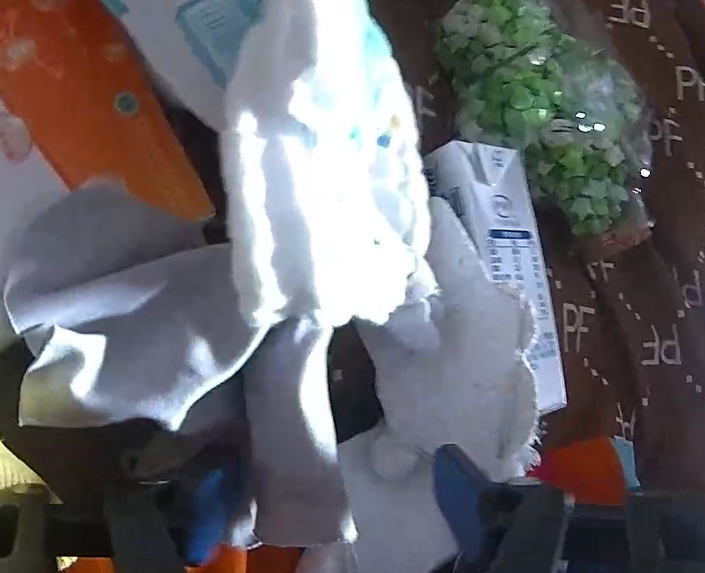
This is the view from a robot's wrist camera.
Tell me the distance from the viewpoint to pixel <488, 309>. Measure in mm. Roughly is fine. That's 192 mm.
How far from the camera would you say pixel <697, 144> is (mm)? Roughly is fine. 344 mm, roughly.
does pixel <136, 555> sit closer to the lens than pixel <146, 29> does
True or false? true
How far from the camera would you say pixel <53, 283> is (mm)? Roughly is fine. Estimated at 109 mm.
i need the depth for pixel <474, 447>
Measure in mm. Roughly is fine. Its depth is about 186 mm.
Let me know the depth of pixel <454, 310>. Measure in mm. Roughly is fine. Close to 195 mm.
What's the 3D distance pixel <697, 144> to pixel <53, 283> (mm)? Roughly is fine. approx 404 mm
What is the direct line distance between pixel <474, 447> and pixel <136, 555> (mm)? Roughly is fine. Approximately 138 mm.
